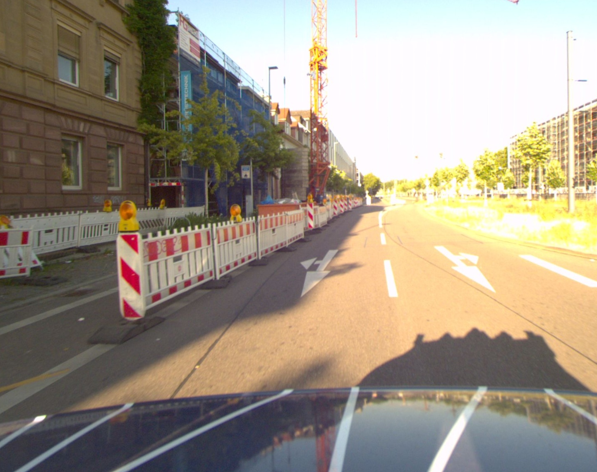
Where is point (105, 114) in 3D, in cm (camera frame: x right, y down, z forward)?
(-720, -473, 1545)

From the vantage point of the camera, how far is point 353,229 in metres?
17.3

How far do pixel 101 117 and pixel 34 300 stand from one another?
9.90 meters

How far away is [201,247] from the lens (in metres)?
6.84

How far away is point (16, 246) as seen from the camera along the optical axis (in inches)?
313

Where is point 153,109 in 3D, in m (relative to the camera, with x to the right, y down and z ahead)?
(-6.29, -5.72, 17.67)

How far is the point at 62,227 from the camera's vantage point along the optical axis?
10.9m

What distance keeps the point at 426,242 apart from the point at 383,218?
41.2 ft

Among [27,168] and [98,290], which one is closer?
[98,290]

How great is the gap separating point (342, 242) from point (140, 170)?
9863 millimetres

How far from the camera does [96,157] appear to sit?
14937 millimetres

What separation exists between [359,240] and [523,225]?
615 cm

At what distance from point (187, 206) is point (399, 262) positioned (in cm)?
1219

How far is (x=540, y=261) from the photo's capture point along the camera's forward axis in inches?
308

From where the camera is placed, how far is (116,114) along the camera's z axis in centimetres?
1603

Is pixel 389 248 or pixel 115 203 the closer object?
pixel 389 248

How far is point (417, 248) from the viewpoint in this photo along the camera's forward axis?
10.9m

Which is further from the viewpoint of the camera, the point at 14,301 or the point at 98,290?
the point at 98,290

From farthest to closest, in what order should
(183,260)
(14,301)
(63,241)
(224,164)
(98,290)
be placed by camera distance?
(224,164) → (63,241) → (98,290) → (14,301) → (183,260)

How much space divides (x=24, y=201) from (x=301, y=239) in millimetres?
8087

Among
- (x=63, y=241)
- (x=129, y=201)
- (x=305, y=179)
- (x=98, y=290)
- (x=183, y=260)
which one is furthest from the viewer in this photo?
(x=305, y=179)

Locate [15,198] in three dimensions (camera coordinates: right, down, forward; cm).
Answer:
(-781, -114, 1202)

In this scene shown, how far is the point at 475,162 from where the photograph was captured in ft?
104
